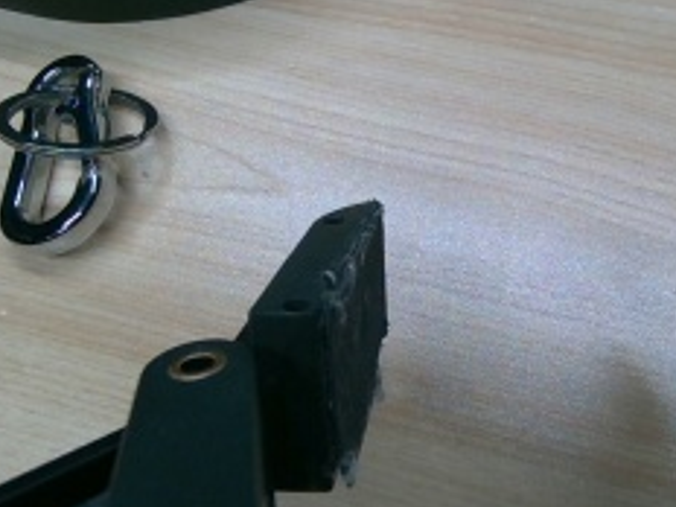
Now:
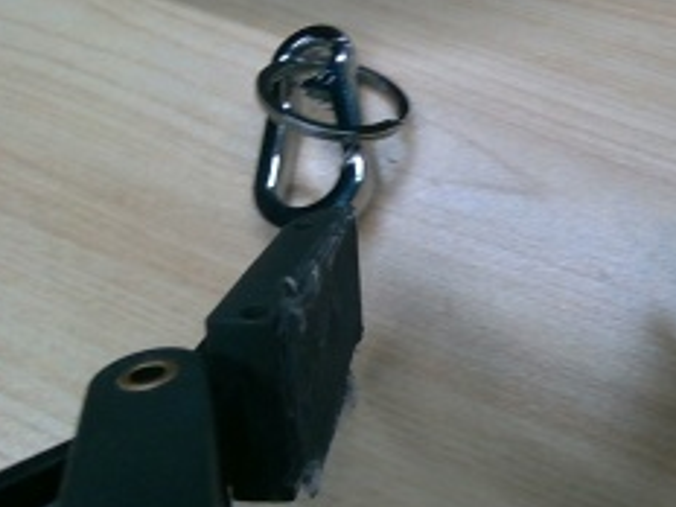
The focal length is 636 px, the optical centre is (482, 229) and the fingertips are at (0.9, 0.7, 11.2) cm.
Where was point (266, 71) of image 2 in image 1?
[11, 100]
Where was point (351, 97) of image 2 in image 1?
[96, 118]
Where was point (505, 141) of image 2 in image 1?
[251, 146]
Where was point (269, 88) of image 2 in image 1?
[18, 116]
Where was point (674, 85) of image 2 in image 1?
[413, 82]
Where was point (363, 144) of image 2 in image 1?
[102, 159]
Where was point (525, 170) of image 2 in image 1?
[268, 170]
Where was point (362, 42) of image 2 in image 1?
[119, 67]
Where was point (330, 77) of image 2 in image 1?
[76, 101]
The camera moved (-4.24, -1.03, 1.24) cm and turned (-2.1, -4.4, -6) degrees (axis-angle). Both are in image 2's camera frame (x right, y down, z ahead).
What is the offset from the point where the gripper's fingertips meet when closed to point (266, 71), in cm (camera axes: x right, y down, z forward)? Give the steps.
Match in image 1: (11, 100)
Lens distortion: small
Corrected for the turn = (11, 100) rotated by (2.1, 4.4, 6) degrees = (95, 39)
Shift in x = 95 - 266 = -171 px
Pixels from centre = 95 - 482 = -387 px
Depth = (focal length * move right - pixels from centre * move ahead) / shift = (636 * (-4.24) - (-387) * 1.24) / (-171) = (-2696.64 - (-479.88)) / (-171) = -2216.76 / (-171) = 13.0 cm
Right of the camera = (x - centre x) * depth / focal length = (266 - 482) * 13.0 / 636 = -4.4 cm
Down from the camera = (y - centre y) * depth / focal length = (71 - 229) * 13.0 / 636 = -3.2 cm
From the fingertips = (right, down, depth) - fingertips = (-4.4, -3.2, 13.0) - (0.9, 0.7, 11.2) = (-5.3, -3.9, 1.8) cm
If I closed now, would that point be between the fingertips? no
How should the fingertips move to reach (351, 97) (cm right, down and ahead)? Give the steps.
Match in image 1: (96, 118)
Lens distortion: small
Corrected for the turn = (96, 118) rotated by (2.1, 4.4, 6) degrees = (171, 63)
Shift in x = 171 - 351 = -180 px
Pixels from centre = 171 - 482 = -311 px
Depth = (focal length * move right - pixels from centre * move ahead) / shift = (636 * (-4.24) - (-311) * 1.24) / (-180) = (-2696.64 - (-385.64)) / (-180) = -2311 / (-180) = 12.8 cm
Right of the camera = (x - centre x) * depth / focal length = (351 - 482) * 12.8 / 636 = -2.6 cm
Down from the camera = (y - centre y) * depth / focal length = (97 - 229) * 12.8 / 636 = -2.7 cm
From the fingertips = (right, down, depth) - fingertips = (-2.6, -2.7, 12.8) - (0.9, 0.7, 11.2) = (-3.5, -3.4, 1.6) cm
If I closed now, would that point be between the fingertips? no
